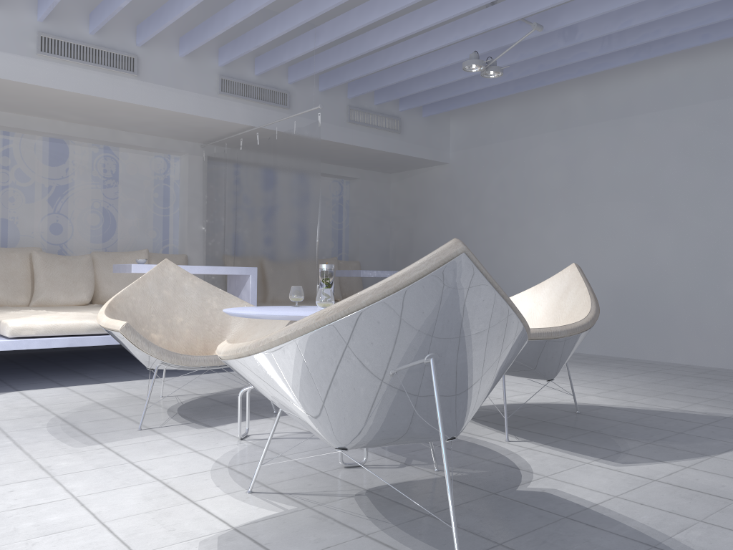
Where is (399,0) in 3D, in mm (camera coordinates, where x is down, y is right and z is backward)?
(-1812, 215, -4190)

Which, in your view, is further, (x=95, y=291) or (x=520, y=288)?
(x=520, y=288)

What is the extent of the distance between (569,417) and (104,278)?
4.23 meters

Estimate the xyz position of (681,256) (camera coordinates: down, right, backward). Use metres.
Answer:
(-0.16, 2.61, -5.27)

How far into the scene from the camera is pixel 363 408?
1608 mm

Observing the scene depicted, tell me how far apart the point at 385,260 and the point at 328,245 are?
2.59 ft

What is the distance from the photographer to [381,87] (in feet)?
19.4

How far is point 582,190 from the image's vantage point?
5970 millimetres

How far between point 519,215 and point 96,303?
13.6ft

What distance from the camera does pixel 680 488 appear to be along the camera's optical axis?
80.9 inches

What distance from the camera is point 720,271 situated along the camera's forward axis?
16.5 feet

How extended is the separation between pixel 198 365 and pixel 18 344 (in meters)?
1.34

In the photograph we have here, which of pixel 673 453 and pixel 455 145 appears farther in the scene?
pixel 455 145

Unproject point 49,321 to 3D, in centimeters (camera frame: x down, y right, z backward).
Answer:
(27, -181, -362)

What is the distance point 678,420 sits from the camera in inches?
121

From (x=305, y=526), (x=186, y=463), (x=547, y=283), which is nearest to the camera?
(x=305, y=526)

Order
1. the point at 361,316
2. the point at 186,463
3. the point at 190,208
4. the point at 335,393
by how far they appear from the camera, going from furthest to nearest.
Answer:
the point at 190,208, the point at 186,463, the point at 335,393, the point at 361,316

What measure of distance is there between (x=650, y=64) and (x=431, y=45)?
79.8 inches

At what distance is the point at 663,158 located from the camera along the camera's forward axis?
212 inches

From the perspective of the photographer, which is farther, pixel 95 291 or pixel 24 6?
pixel 95 291

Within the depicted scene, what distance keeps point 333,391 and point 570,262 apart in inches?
194

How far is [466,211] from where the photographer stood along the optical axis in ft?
23.2

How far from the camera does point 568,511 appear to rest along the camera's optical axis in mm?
1828
